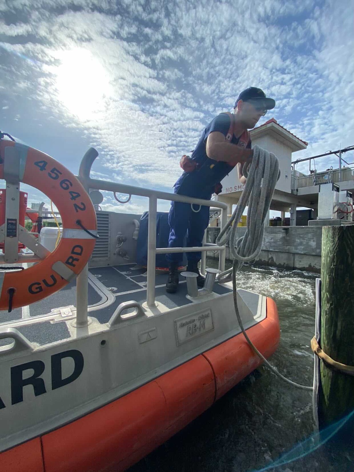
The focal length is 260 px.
The estimated distance from the white deck railing at (151, 231) to the navy blue shirt at (206, 164) is 0.74 meters.
The camera is separated from the coiled white rope by 1.71 meters.
The camera sees the navy blue shirt at (206, 164) at a depth of 2.00 meters.
The estimated depth of the blue coveralls from the camera is 2.11 meters.
Comparing how far the crewman standing on boat and the white deck railing at (151, 231) are from the camera, the nearer is the white deck railing.
Between the point at (52, 362) and the point at (235, 135), the one lying at greater depth is the point at (235, 135).
The point at (176, 405) appears at a camera distance of 1.42 meters.
